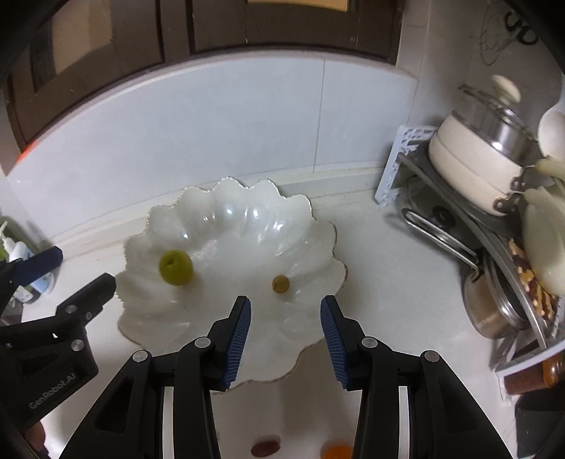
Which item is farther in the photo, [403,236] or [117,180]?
[403,236]

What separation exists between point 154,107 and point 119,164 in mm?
104

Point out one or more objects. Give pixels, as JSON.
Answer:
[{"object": "pot rack", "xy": [494, 226]}]

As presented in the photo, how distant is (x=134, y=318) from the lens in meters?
0.199

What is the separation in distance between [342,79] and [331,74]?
0.020 m

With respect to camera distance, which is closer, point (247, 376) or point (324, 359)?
point (247, 376)

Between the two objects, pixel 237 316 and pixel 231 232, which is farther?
pixel 231 232

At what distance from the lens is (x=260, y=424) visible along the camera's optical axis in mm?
180

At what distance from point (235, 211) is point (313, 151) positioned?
0.161 metres

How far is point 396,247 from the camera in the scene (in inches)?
13.22

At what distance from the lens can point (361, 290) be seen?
0.289 metres

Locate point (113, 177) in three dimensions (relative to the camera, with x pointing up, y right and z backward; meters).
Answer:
(0.102, -0.269, -0.249)

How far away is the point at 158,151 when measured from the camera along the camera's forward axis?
253 mm

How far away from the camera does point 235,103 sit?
0.784ft

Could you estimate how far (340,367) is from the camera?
0.074 metres

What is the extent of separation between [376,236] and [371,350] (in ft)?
1.010

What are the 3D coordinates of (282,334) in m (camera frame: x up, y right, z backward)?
(-0.104, -0.004, -0.232)

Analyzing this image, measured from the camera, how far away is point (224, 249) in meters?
0.316
